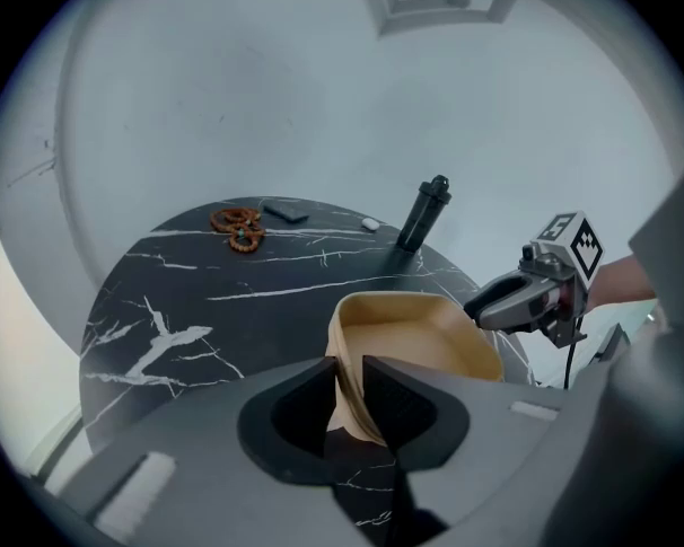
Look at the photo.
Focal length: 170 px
what depth is point 379,175 at
Use centimeters.
74.2 cm

Roughly how far is point 264,345 from point 268,186 in the actual scene, in centimeters?
51.3 cm

Is it point 443,312 or point 481,147 that's farther from the camera?
point 481,147

how far away is point 264,345 from the camera in this shot
Use centimeters.
14.7 cm

what depth is point 382,178 at
Use centimeters.
74.7 cm

I'd like the distance from the camera to point 268,186. Use centimeters.
49.0 cm

